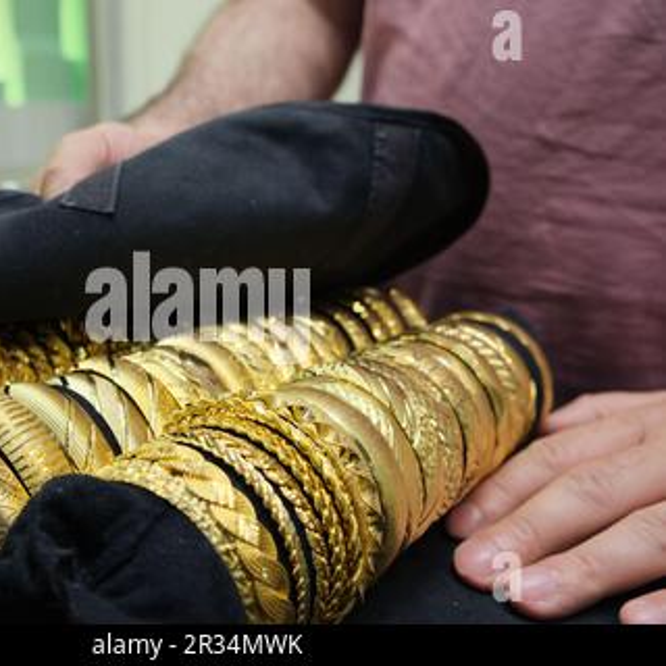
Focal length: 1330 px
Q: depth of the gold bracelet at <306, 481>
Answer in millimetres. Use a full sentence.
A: Relative to the camera, the gold bracelet at <306, 481> sits at a depth of 375 millimetres.
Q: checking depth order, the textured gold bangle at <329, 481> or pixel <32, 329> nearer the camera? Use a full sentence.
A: Comparing the textured gold bangle at <329, 481> with pixel <32, 329>, the nearer to the camera is the textured gold bangle at <329, 481>.
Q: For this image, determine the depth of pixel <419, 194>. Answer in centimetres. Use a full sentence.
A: In camera coordinates, pixel <419, 194> has a depth of 50.8 centimetres.
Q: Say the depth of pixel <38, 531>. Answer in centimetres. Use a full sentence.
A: Seen from the camera, pixel <38, 531> lies at a depth of 34.5 centimetres.
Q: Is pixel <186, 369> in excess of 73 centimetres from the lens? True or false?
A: false
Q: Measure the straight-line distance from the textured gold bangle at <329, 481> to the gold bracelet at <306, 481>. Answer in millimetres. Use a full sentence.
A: distance from the textured gold bangle at <329, 481> to the gold bracelet at <306, 481> is roughly 7 millimetres
